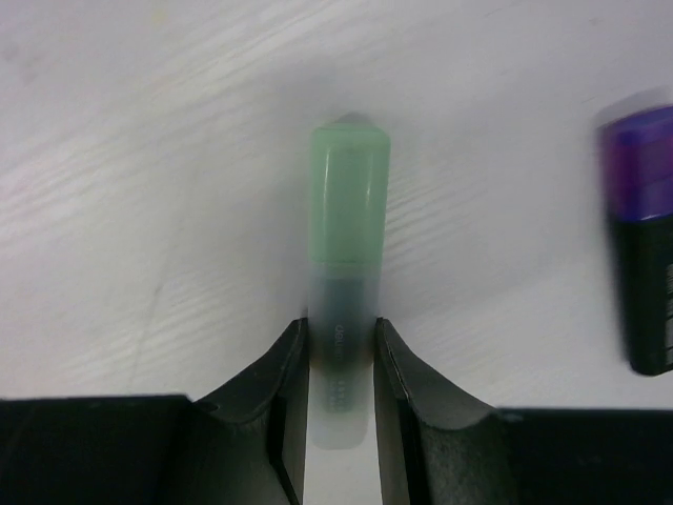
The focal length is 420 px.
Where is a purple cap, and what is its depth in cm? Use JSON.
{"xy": [636, 141], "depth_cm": 12.8}
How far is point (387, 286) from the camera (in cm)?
15.2
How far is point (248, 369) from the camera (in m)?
0.10
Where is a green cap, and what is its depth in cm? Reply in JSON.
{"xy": [349, 152], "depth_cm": 11.4}
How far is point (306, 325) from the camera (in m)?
0.14
